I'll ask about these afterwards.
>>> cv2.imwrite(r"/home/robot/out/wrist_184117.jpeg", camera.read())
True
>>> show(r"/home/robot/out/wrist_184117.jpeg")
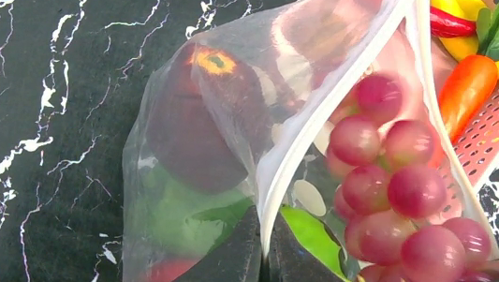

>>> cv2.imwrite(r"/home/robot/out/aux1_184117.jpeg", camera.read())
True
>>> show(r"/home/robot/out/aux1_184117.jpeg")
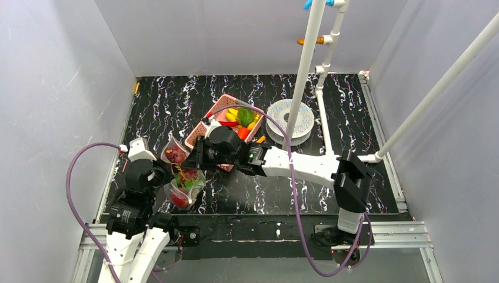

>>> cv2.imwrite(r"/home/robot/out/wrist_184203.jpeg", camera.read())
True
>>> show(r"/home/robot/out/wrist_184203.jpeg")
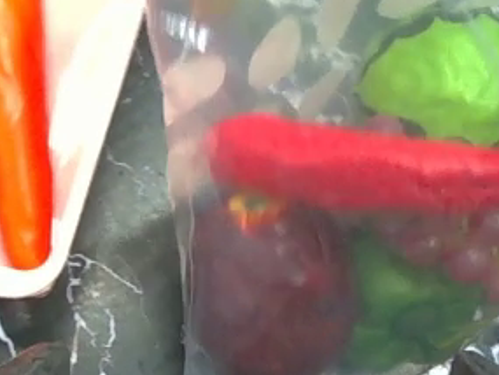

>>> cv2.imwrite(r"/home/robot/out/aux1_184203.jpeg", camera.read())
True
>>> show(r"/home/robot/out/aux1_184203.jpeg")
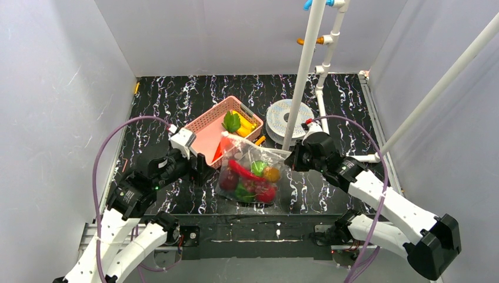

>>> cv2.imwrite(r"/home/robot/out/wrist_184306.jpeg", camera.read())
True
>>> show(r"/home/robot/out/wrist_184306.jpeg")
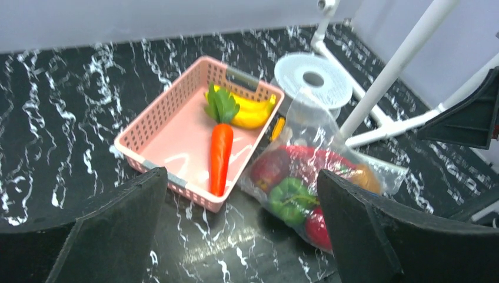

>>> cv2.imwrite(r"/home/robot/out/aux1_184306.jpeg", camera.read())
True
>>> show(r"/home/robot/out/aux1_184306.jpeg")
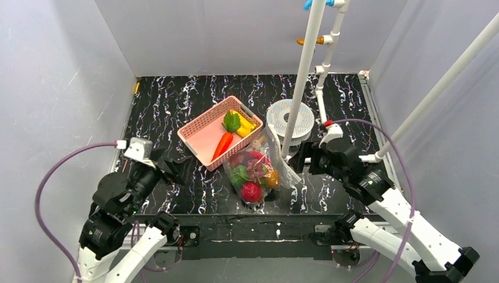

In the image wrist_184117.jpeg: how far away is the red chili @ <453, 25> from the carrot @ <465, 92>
Approx. 71 millimeters.

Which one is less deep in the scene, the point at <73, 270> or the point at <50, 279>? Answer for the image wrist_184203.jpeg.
The point at <50, 279>.

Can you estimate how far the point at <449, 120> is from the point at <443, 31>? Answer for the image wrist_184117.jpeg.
Approx. 96 millimeters.

